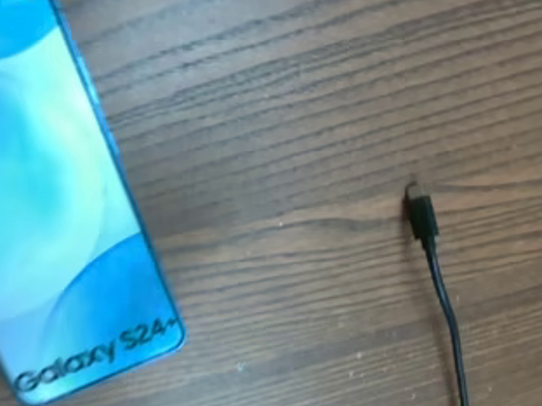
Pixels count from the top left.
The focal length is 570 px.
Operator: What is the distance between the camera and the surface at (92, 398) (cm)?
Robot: 25.4 cm.
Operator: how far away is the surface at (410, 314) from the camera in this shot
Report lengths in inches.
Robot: 11.8 in.
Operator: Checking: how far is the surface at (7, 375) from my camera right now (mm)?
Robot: 231 mm.
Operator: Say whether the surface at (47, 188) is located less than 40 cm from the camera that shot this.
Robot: Yes.
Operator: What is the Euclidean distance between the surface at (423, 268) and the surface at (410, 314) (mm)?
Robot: 27 mm.
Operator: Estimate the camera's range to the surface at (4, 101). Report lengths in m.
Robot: 0.210 m.
